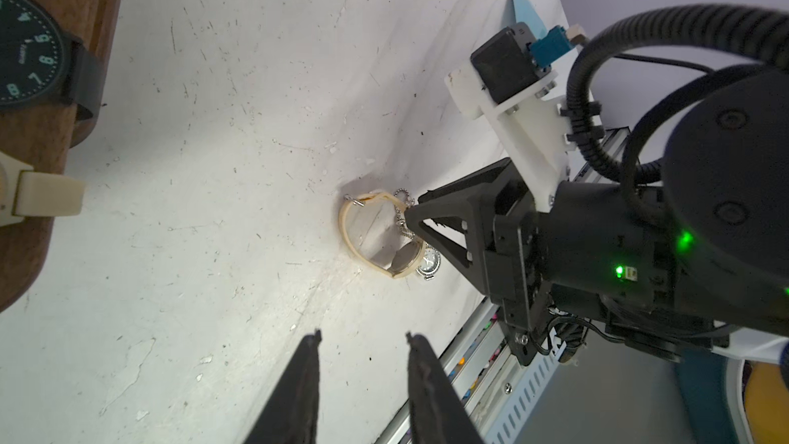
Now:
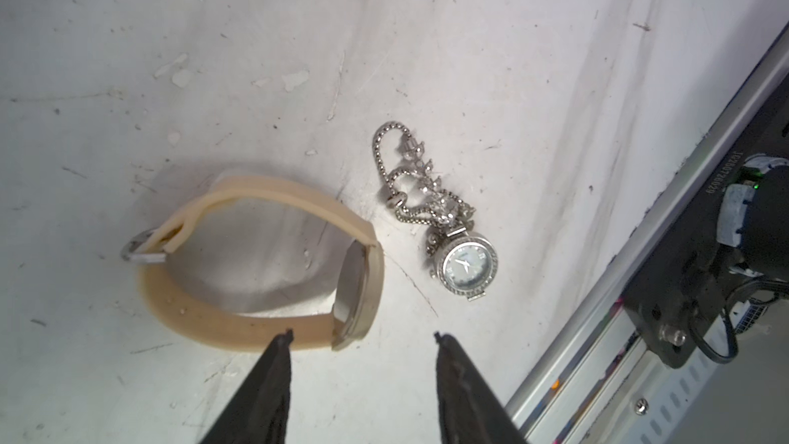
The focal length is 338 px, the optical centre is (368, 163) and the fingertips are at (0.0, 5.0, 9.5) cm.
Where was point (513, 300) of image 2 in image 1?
[444, 294]
